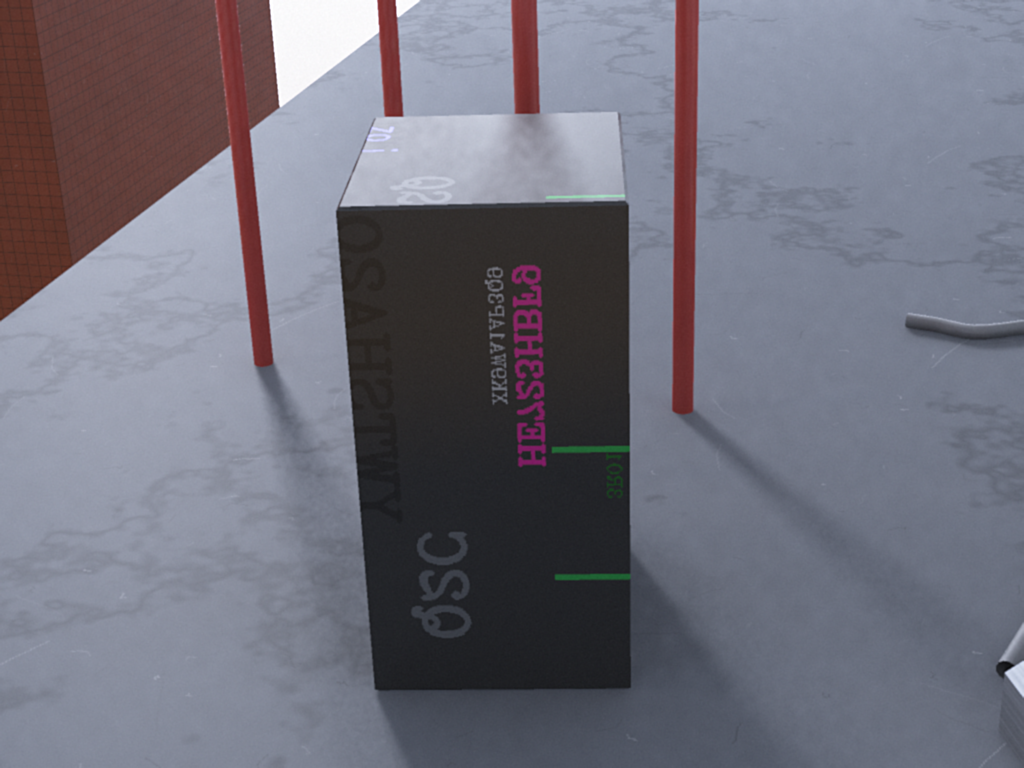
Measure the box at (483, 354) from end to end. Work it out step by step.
True size ≈ 14.5 cm
Edges: (481, 115), (486, 689)
Apparent size = √((486 - 481)² + (689 - 115)²) = 574 px
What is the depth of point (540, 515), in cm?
38.9
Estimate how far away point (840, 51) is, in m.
1.010
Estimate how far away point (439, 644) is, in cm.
40.5
